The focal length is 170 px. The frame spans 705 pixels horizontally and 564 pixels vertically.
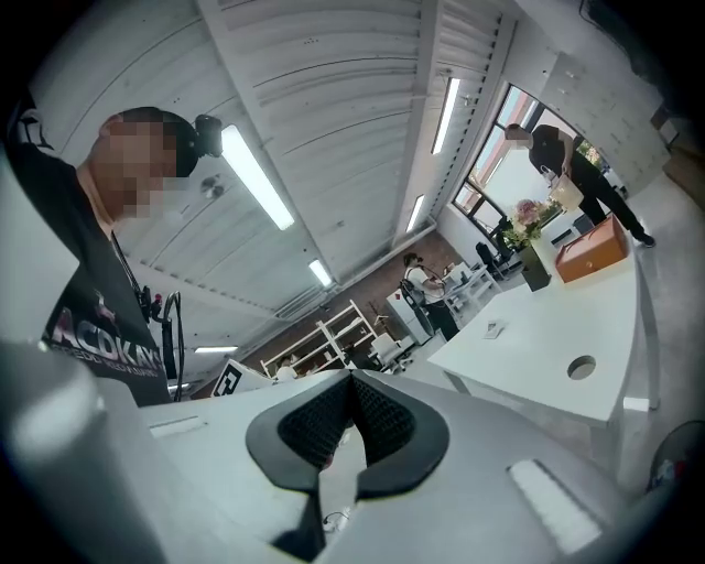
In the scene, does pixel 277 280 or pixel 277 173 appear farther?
pixel 277 280

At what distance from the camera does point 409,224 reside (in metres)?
3.811

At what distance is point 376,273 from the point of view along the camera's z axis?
15.776 feet

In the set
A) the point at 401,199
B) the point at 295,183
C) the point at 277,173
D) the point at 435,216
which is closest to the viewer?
the point at 277,173

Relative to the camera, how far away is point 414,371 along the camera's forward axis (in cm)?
275.4

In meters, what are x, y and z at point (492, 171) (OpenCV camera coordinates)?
(3.220, -2.646, 2.705)

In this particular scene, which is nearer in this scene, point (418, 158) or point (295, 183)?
point (295, 183)

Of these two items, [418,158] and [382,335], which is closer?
[418,158]

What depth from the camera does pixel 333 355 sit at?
4059mm

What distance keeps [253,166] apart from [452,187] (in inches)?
184.12

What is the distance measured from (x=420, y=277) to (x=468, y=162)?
338.1 cm

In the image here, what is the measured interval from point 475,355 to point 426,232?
204.10 inches

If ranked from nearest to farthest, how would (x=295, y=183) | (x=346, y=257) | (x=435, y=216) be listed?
1. (x=295, y=183)
2. (x=346, y=257)
3. (x=435, y=216)

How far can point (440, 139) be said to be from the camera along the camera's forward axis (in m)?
1.800

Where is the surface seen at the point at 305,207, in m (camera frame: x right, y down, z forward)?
(-0.663, -1.107, 2.178)

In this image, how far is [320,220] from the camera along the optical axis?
2574mm

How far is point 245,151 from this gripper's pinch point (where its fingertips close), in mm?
1543

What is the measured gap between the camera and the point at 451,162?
308.7cm

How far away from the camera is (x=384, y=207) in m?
3.284

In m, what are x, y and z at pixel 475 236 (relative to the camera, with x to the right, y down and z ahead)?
(3.430, -1.401, 3.967)

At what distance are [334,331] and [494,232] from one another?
5118 millimetres

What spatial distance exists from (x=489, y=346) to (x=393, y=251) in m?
4.478

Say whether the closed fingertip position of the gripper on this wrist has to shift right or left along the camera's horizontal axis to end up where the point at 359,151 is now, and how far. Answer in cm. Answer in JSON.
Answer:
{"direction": "right", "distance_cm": 9.7}

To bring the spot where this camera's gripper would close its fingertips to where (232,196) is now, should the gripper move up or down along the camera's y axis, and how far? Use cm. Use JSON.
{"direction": "up", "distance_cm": 100.0}

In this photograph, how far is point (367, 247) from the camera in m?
4.311

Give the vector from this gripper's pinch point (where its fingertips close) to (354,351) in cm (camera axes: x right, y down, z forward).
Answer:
(3.9, 152.4, 374.3)

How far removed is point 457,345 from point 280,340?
4807mm
